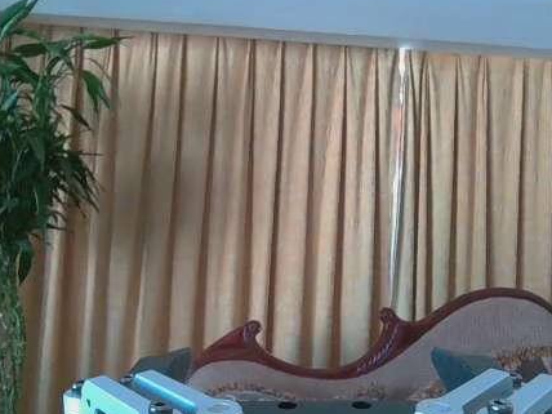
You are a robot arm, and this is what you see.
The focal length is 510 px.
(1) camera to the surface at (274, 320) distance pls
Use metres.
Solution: Approximately 2.62 m.
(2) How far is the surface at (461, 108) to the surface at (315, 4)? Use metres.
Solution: Approximately 1.08 m.
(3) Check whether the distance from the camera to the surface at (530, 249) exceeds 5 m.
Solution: No.
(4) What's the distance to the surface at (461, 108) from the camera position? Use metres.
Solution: Approximately 2.84 m.
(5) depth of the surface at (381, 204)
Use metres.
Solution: Approximately 2.71 m.
